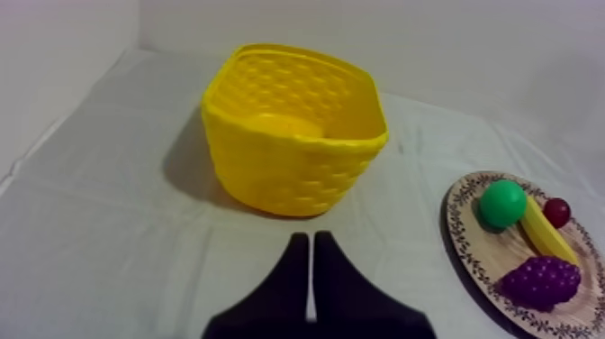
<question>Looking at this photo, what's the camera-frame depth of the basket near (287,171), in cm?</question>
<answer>About 32.8 centimeters.</answer>
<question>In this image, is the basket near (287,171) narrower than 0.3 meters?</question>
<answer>Yes.</answer>
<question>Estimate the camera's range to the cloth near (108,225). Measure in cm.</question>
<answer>32.1 centimeters or so.</answer>
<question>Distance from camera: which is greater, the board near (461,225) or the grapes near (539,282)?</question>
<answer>That's the board.</answer>
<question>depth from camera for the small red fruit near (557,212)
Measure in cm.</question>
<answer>The small red fruit near (557,212) sits about 43.6 centimeters away.</answer>
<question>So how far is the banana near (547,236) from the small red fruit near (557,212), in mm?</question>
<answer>Roughly 75 millimeters in a straight line.</answer>
